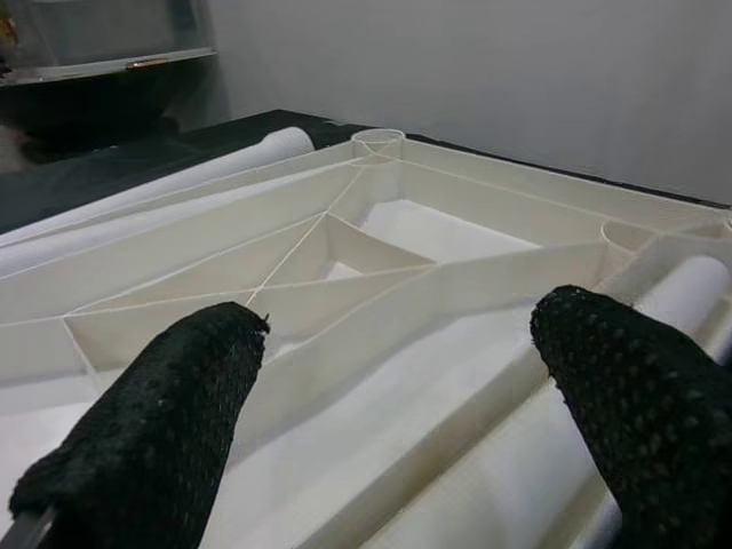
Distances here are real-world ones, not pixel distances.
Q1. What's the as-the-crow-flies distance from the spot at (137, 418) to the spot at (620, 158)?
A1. 52.7 cm

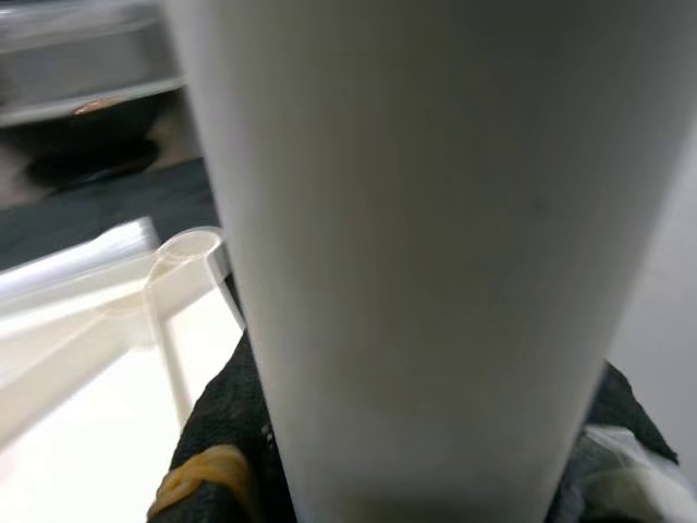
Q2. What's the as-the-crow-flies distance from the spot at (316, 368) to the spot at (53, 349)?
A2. 29.3 cm

